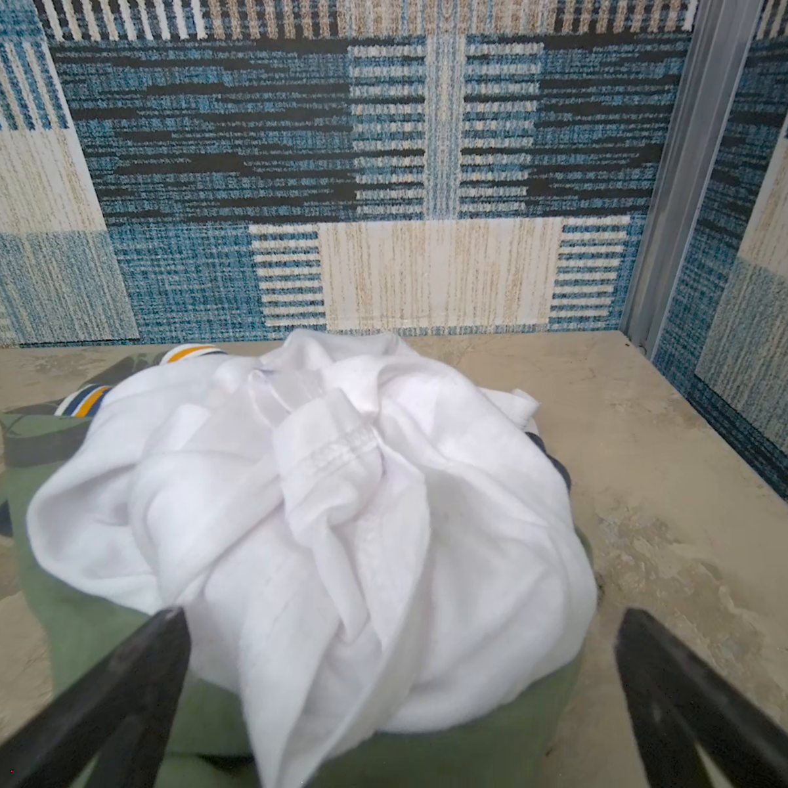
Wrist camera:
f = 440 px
Query: Which side would I find the crumpled white cloth @ (325,510) on relative to my fingers, left or right?
Result: left
Query: In the gripper frame, how far must I translate up or down so I'm aligned with the olive-green garment @ (85,641) (millimetres)? Just the number. Use signs: + is down.
Result: 33
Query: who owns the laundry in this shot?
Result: Can't tell from the photo.
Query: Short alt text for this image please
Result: Rumpled fabric pile between two gripper fingers
Query: How far ahead along the tool axis is the crumpled white cloth @ (325,510) from the TCP (millimetres)? Just the number.
Result: 23
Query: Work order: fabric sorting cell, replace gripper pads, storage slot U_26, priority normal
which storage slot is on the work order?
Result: The work order lists storage slot U_26.
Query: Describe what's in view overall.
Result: A bunched-up white cloth sits on top of green fabric on a tan, stone-look surface. Behind and to the right are panels with a blue, cream and black woven-look pattern, meeting at a grey corner strip. Two blurry dark gripper fingers poke in at the lower left and right.
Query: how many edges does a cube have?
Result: 12 edges
